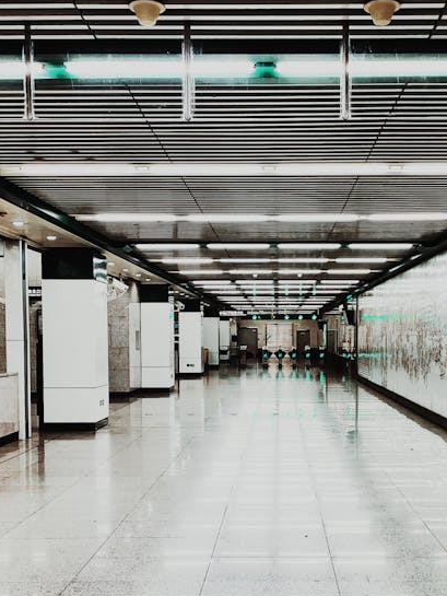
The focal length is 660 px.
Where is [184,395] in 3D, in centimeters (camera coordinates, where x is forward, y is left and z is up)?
(2048, 122, -307)

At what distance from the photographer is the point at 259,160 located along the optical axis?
732cm

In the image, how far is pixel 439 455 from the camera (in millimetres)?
9506

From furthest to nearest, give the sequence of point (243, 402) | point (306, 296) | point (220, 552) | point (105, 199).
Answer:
point (306, 296)
point (243, 402)
point (105, 199)
point (220, 552)

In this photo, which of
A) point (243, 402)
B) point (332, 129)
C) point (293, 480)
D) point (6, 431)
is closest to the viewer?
point (332, 129)

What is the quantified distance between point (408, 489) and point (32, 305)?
13174 mm

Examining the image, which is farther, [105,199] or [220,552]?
[105,199]

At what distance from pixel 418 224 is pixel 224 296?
64.3 ft

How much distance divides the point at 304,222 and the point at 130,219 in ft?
9.23

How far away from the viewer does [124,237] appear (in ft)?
42.3

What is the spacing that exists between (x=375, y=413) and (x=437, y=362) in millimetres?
2510

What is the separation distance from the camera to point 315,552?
5.00 meters

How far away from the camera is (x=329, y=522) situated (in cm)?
588

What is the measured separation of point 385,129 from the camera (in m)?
6.21

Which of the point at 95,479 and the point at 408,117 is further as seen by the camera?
the point at 95,479

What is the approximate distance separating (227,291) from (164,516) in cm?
2111

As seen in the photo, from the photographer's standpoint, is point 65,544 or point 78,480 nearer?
point 65,544

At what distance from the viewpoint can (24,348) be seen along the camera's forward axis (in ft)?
38.6

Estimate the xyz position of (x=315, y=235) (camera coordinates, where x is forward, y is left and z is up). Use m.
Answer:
(12.47, -1.73, 1.14)

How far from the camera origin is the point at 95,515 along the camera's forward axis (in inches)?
249

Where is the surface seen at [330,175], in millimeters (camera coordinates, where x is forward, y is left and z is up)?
(7921, -1274, 1419)

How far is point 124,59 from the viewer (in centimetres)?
499

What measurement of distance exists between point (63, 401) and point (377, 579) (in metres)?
8.95
